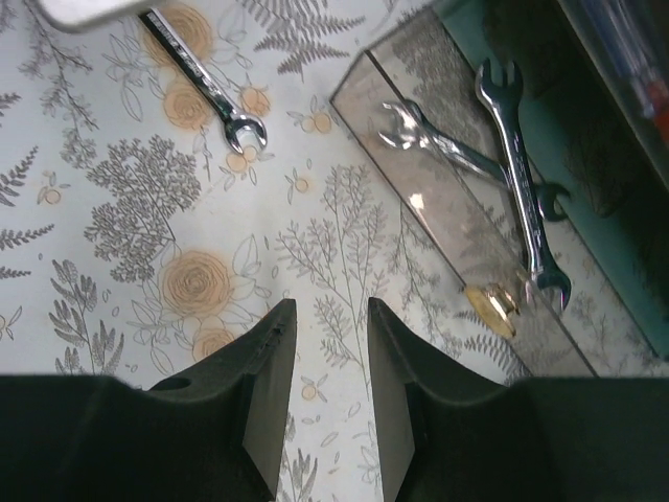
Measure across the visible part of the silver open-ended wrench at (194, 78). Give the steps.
True span ≈ 8.4 cm
Edges: (140, 20), (242, 130)
Span in pixels = √((242 − 140)² + (130 − 20)²) = 150 px
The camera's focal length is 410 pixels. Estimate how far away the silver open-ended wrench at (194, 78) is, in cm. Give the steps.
Distance = focal length × true span ÷ span in pixels = 410 × 8.4 ÷ 150 = 23.0 cm
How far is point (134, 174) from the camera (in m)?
0.23
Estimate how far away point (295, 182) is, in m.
0.26
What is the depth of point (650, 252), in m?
0.33
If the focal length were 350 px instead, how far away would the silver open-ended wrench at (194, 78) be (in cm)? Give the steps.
Distance = focal length × true span ÷ span in pixels = 350 × 8.4 ÷ 150 = 19.6 cm
